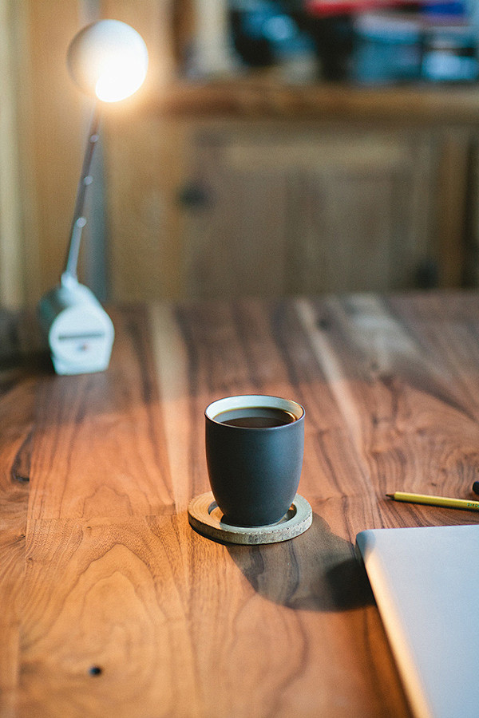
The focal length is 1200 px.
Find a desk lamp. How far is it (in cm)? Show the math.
Position in the image: (72, 300)
Endpoints: (69, 372), (110, 20)
Size in the image = √((110 − 69)² + (372 − 20)²) = 354 px
True size ≈ 38.2 cm
Depth = focal length × true size / size in the image = 1200 × 38.2 / 354 = 129.5 cm
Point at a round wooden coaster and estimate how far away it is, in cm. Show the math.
Position in the image: (247, 534)
Endpoints: (189, 520), (309, 525)
Size in the image = √((309 − 189)² + (525 − 520)²) = 120 px
True size ≈ 9.9 cm
Depth = focal length × true size / size in the image = 1200 × 9.9 / 120 = 99.0 cm
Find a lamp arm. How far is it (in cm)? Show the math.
Position in the image: (81, 203)
Endpoints: (66, 282), (96, 105)
Size in the image = √((96 − 66)² + (282 − 105)²) = 180 px
True size ≈ 19.7 cm
Depth = focal length × true size / size in the image = 1200 × 19.7 / 180 = 131.3 cm
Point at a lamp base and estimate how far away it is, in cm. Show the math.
Position in the image: (76, 329)
Endpoints: (61, 277), (90, 372)
Size in the image = √((90 − 61)² + (372 − 277)²) = 99 px
True size ≈ 10.8 cm
Depth = focal length × true size / size in the image = 1200 × 10.8 / 99 = 130.9 cm
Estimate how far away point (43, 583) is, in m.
0.936
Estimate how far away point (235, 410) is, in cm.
100.8
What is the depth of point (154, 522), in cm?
100.8
